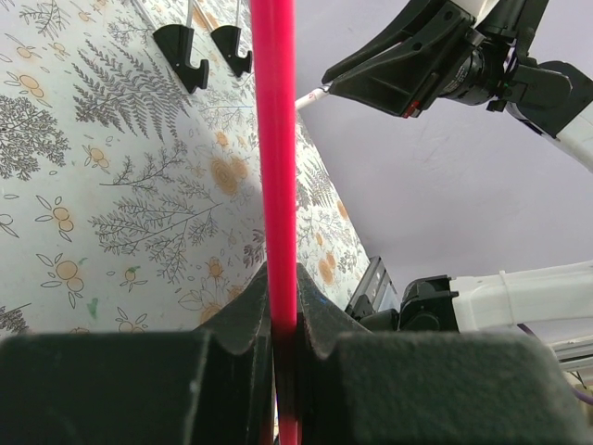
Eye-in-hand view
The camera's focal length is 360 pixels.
How far into the scene is pixel (424, 148), counting from the camera?
1. 70.9 centimeters
2. 114.8 centimeters
3. 186.0 centimeters

1. 70.9 centimeters

How far into the scene is pixel (257, 356), counting from the camera?
1. 11.4 centimeters
2. 7.4 centimeters
3. 4.8 centimeters

2. 7.4 centimeters

How far into the scene is pixel (205, 305), counting from the camera?
1. 59.5 centimeters
2. 15.2 centimeters
3. 7.7 centimeters
4. 30.0 centimeters

4. 30.0 centimeters

How far into the scene is pixel (219, 132), counting from the camera?
1. 30.0 centimeters
2. 20.8 centimeters
3. 43.2 centimeters
4. 62.1 centimeters

3. 43.2 centimeters

How far into the scene is pixel (343, 31), counting from the camera?
1. 71.4 centimeters
2. 18.2 centimeters
3. 36.0 centimeters
4. 9.2 centimeters

1. 71.4 centimeters

How far into the scene is pixel (550, 260), counting from the camera?
1. 116.8 centimeters
2. 23.7 centimeters
3. 68.6 centimeters
4. 40.3 centimeters

3. 68.6 centimeters

Now find how far pixel (550, 260) is from pixel (219, 132).
1. 160.4 centimeters
2. 102.9 centimeters
3. 249.9 centimeters
4. 66.0 centimeters

4. 66.0 centimeters

